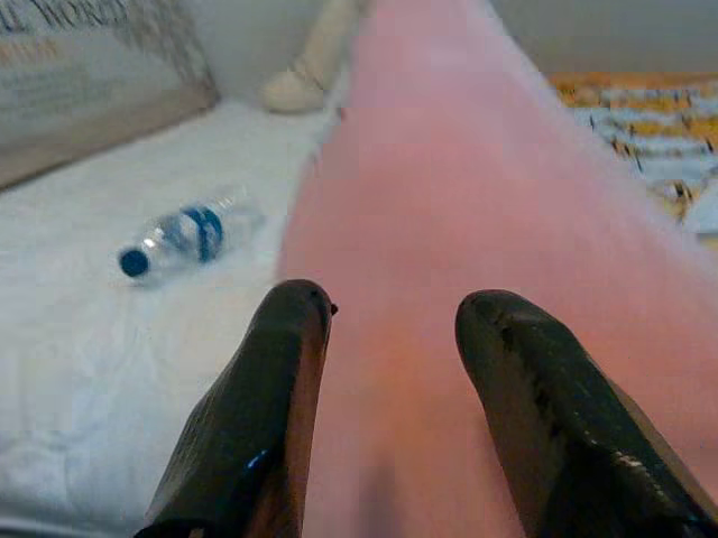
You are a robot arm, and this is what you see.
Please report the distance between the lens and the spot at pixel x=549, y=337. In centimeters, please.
7.3 cm.
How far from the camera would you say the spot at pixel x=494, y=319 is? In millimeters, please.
83 mm.
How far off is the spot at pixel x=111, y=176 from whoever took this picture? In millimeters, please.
848 mm.
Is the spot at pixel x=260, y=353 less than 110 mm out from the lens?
Yes.
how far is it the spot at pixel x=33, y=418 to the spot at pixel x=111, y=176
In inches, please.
23.6 in.
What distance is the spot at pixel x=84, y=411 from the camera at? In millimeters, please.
358 mm.
